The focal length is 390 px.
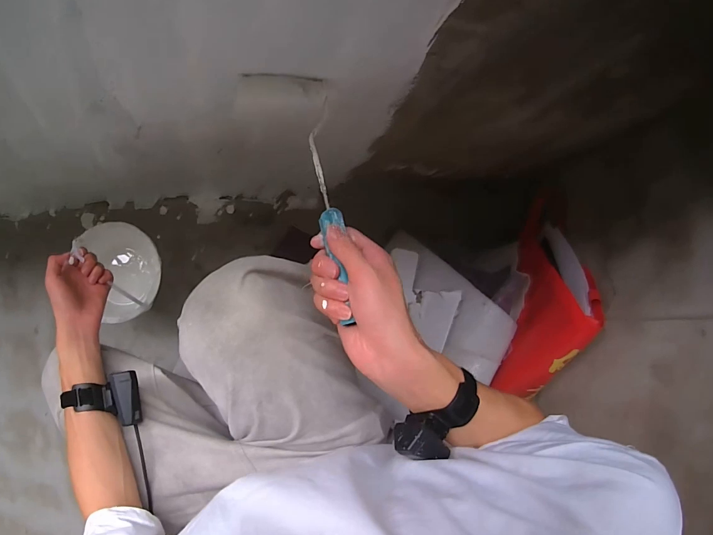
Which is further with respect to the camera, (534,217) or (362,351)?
(534,217)

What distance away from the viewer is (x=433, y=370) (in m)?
0.33

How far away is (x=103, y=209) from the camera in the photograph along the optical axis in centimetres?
76.3

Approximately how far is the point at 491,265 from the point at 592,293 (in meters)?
0.32

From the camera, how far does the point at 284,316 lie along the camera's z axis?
15.74 inches

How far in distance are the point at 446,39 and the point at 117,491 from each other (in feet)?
2.14

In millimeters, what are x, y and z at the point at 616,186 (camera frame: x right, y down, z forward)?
(643, -182, 763)

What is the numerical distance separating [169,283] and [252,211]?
27.2 cm

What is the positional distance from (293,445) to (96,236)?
49.2 centimetres

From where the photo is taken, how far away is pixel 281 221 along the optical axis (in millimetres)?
908

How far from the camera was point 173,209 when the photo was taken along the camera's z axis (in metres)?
0.83

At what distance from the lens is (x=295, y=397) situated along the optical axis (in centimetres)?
39.5

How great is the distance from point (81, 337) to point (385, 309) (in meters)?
0.39

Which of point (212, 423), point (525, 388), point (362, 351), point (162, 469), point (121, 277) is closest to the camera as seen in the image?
point (362, 351)

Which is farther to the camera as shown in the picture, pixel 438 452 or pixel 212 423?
pixel 212 423

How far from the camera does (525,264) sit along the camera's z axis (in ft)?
2.85

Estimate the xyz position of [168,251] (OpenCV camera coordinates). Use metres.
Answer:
(-0.445, -0.037, 0.839)

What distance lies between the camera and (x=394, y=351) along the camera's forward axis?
0.32 m

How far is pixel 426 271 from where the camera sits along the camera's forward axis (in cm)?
88.5

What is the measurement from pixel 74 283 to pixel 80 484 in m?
0.28

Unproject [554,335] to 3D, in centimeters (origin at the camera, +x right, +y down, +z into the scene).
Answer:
(45.0, 14.9, 77.5)

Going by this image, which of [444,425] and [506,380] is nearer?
[444,425]

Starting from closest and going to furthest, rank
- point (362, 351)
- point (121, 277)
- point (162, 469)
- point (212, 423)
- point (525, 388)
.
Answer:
point (362, 351) → point (162, 469) → point (212, 423) → point (121, 277) → point (525, 388)
